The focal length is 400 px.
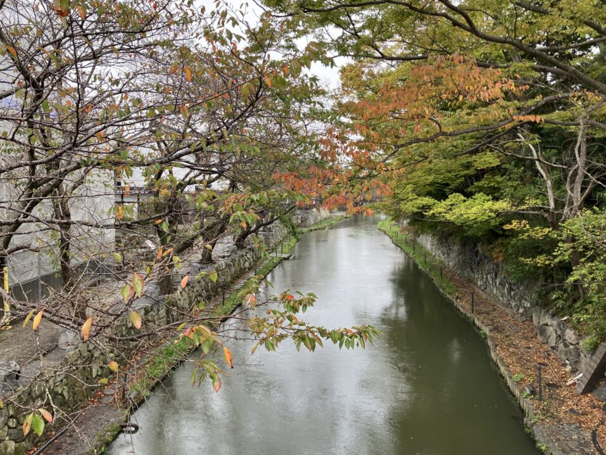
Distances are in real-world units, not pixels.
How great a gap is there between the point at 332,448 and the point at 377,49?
22.8 feet

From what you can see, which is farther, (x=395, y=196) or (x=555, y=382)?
(x=395, y=196)

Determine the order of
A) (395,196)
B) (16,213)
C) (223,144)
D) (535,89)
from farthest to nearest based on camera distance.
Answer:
(395,196), (535,89), (16,213), (223,144)

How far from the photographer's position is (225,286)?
53.2ft

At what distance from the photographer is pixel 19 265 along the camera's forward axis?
10.4 m

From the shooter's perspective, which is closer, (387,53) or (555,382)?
(555,382)

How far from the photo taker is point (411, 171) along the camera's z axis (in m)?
14.0

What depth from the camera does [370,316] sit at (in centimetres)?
1383

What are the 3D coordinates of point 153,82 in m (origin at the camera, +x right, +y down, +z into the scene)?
(-3.08, -2.99, 8.24)

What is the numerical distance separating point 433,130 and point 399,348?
637 cm

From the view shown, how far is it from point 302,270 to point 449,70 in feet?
51.6

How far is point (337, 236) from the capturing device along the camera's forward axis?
35.9 m

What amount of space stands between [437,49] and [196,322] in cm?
721

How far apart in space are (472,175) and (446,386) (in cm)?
899

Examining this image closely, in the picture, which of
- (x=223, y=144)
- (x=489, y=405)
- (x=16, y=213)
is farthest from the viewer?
(x=489, y=405)

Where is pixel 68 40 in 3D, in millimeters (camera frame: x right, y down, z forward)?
(-2898, -2314, 4945)

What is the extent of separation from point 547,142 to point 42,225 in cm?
1459

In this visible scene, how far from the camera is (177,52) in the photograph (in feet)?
20.7

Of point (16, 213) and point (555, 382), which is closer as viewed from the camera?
point (16, 213)

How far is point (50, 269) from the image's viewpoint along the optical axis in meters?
11.8

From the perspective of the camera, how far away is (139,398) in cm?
802

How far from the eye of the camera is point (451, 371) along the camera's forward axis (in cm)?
981

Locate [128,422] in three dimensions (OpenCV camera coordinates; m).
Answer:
(-3.08, 3.44, 6.97)
